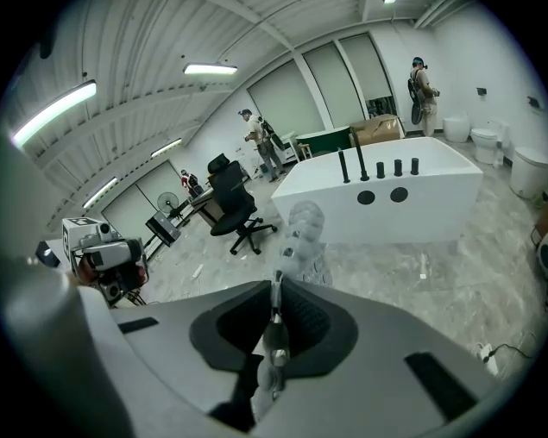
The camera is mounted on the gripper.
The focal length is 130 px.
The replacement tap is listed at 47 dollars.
Operator: How much distance separates the camera from pixel [251, 260]?
Robot: 1.41 meters
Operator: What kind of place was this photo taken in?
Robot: It was taken in a large indoor room with bathroom fixtures and some office furniture.
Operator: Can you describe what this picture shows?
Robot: A fisheye view past a gripper shows a bright room with a white bathtub, a black swivel chair, toilets along the right side and people standing in the background.
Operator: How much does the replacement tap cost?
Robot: 47 dollars
Operator: Relative to the camera, is pixel [267, 259] farther off than the tub at pixel [385, 204]?
Robot: yes
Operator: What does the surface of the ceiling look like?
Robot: The ceiling is pale with ridged lines running across it.
Operator: Need depth of pixel [160, 215] from the camera.
Robot: 3.21 meters
Operator: Checking: how far is pixel [322, 142] from my camera right now?
Robot: 2.41 meters
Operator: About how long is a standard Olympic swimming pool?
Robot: An Olympic swimming pool is 50 metres long.
